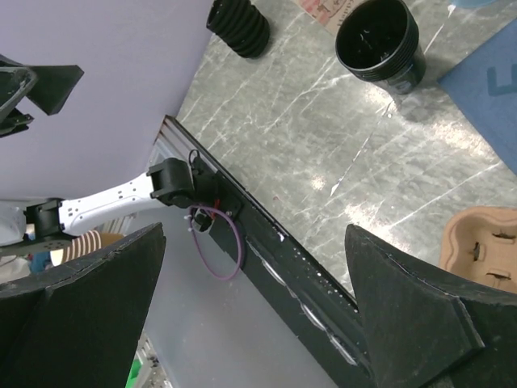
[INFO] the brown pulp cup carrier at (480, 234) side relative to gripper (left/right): Right.
